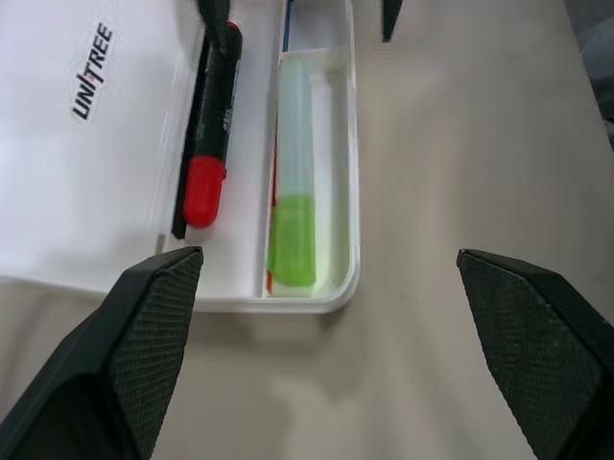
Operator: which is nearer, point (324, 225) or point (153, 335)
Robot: point (153, 335)
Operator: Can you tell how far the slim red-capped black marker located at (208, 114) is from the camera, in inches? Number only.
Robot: 6.6
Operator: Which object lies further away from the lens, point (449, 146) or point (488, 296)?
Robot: point (449, 146)
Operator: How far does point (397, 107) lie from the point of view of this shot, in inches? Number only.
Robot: 7.7
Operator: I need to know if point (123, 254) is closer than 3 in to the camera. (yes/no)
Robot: no
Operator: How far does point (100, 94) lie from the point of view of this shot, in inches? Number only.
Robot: 5.7
